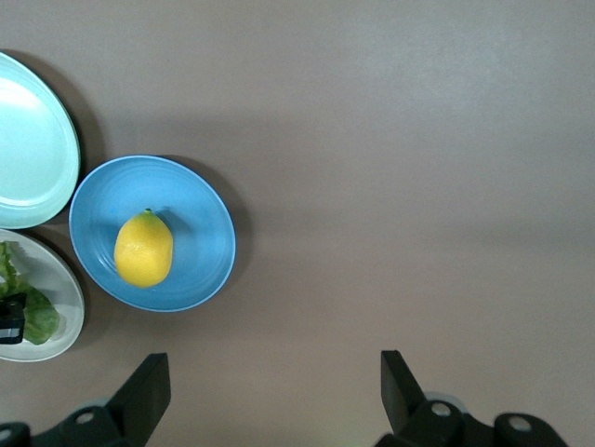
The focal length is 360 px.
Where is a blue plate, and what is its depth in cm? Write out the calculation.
Pixel: (126, 185)
Endpoints: (71, 233), (233, 233)
Span in pixels = 233 - 71 = 162 px
True span ≈ 19.6 cm
Distance = focal length * true span / span in pixels = 360 * 19.6 / 162 = 43.6 cm
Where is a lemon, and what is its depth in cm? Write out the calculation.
Pixel: (143, 251)
Endpoints: (143, 211), (143, 287)
Span in pixels = 287 - 211 = 76 px
True span ≈ 8.6 cm
Distance = focal length * true span / span in pixels = 360 * 8.6 / 76 = 40.7 cm
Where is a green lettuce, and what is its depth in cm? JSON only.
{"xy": [42, 318], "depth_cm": 47.2}
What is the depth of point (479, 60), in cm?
37.0
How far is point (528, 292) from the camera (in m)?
0.456
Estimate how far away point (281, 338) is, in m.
0.494
